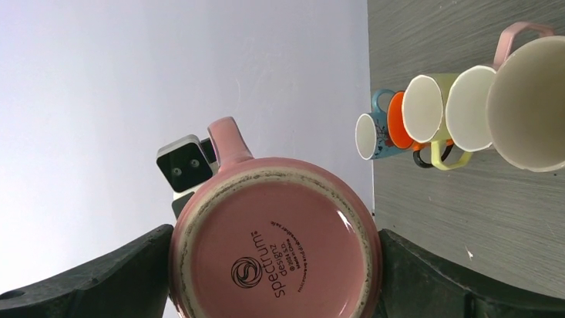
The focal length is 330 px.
Prompt: Would pulling the cream mug near (469, 92) to the right bring it closer to the centre of the photo?
Response: no

Prompt: Is the cream mug near (469, 92) less or more of a hazard to an arm working on the right side of the view than to one on the left?
Response: more

